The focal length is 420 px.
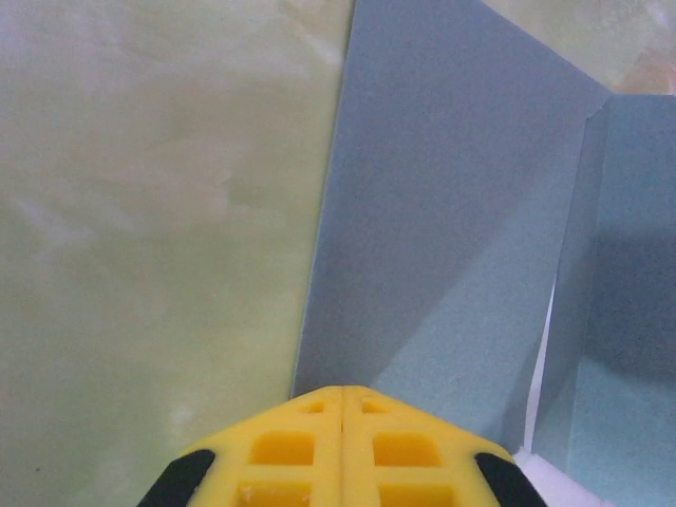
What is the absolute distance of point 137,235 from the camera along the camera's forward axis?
7.5 cm

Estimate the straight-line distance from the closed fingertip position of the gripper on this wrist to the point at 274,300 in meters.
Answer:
0.026

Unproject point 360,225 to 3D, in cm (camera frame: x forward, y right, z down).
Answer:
(9.9, 0.5, -0.7)

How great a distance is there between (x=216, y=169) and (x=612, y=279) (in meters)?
0.142

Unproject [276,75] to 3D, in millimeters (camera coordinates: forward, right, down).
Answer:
(87, -13, -37)

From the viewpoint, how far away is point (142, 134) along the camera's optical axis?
0.244 feet

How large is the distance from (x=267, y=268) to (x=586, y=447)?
137 mm

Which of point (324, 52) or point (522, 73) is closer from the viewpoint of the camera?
point (324, 52)

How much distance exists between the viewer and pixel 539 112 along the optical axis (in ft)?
0.427

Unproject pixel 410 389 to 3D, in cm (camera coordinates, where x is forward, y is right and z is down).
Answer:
(10.9, 1.9, 3.6)

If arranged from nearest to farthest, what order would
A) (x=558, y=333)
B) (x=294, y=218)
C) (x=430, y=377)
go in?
(x=294, y=218)
(x=430, y=377)
(x=558, y=333)

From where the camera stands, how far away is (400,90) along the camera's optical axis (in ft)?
0.338

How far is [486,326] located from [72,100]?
0.115 m

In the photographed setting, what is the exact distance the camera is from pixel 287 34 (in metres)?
0.087

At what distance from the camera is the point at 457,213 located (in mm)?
117

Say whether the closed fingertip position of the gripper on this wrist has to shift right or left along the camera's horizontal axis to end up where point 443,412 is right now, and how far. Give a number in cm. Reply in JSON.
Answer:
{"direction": "right", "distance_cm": 2.8}

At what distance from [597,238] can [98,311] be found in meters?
0.159

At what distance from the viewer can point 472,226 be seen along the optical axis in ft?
0.395

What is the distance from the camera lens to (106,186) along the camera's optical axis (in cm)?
7.2

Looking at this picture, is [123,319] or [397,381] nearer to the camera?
[123,319]

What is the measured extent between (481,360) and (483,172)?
0.055 m

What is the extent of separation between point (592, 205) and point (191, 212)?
0.139 m

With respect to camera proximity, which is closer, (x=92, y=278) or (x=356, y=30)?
(x=92, y=278)

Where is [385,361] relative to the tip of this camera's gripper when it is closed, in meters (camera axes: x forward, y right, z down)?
(0.009, 0.011, -0.003)

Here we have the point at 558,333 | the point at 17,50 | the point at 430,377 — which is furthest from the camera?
the point at 558,333

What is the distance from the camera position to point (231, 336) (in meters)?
0.084

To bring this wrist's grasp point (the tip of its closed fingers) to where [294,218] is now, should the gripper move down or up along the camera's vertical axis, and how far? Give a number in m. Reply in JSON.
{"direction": "up", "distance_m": 0.037}
